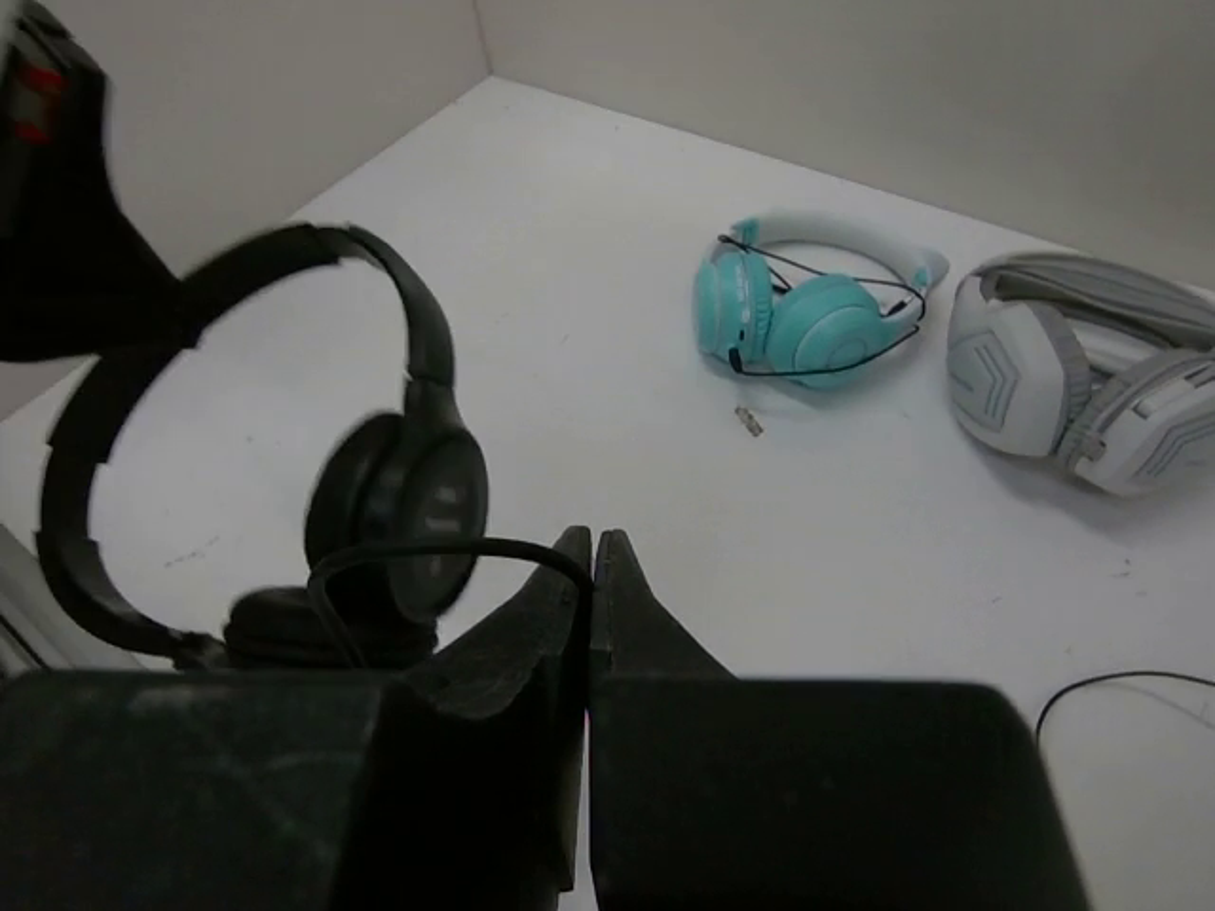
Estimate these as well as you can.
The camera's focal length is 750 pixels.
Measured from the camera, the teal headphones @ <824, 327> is 51 cm away.
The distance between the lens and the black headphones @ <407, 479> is 23 cm.
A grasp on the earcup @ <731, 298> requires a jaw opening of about 6 cm.
